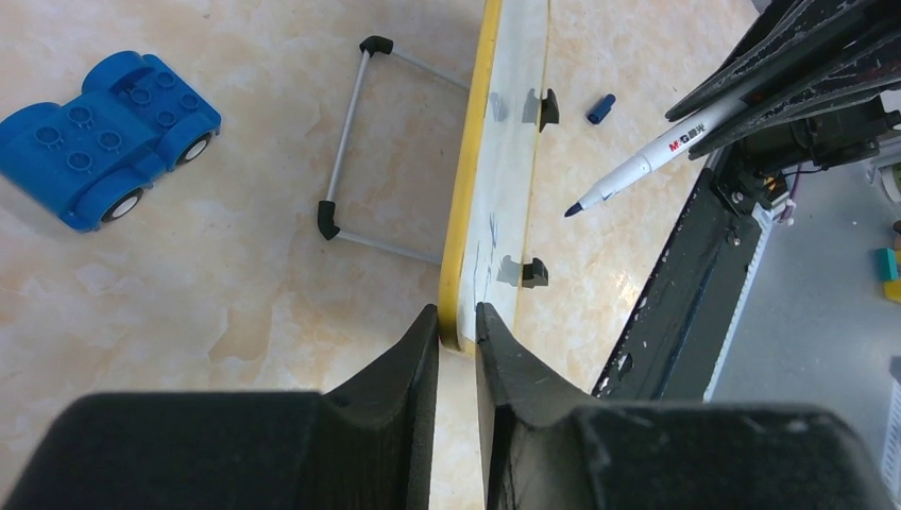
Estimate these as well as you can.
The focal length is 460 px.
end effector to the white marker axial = 6.0 centimeters
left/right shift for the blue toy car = left 17.6 centimeters
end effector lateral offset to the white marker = right 8.0 centimeters
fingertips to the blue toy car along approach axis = 9.5 centimeters
